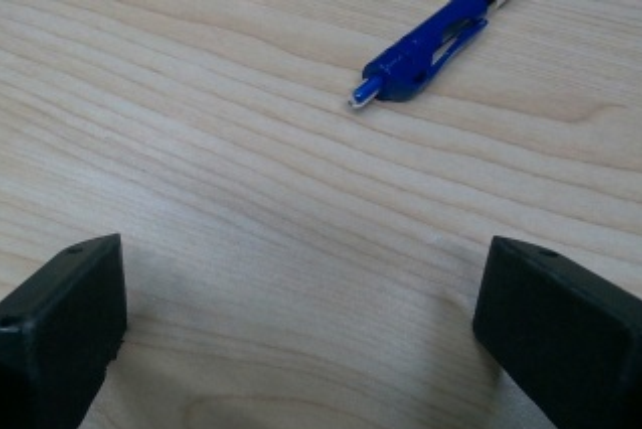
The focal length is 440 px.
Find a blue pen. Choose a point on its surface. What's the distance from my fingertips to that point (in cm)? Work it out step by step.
Where the fingertips would meet: pixel (291, 266), depth ~ 11.2 cm
Blue pen: pixel (401, 71), depth ~ 12.7 cm
Ahead = object depth - fingertip depth = 12.7 - 11.2 = 1.5 cm
Right of the fingertips ~ 3.3 cm
Down from the fingertips ~ -5.6 cm
Straight-line distance = sqrt(ahead**2 + right**2 + down**2) = sqrt(1.5**2 + 3.3**2 + (-5.6)**2) = 6.7 cm
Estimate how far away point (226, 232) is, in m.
0.113
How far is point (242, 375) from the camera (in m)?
0.096
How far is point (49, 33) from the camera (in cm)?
14.9
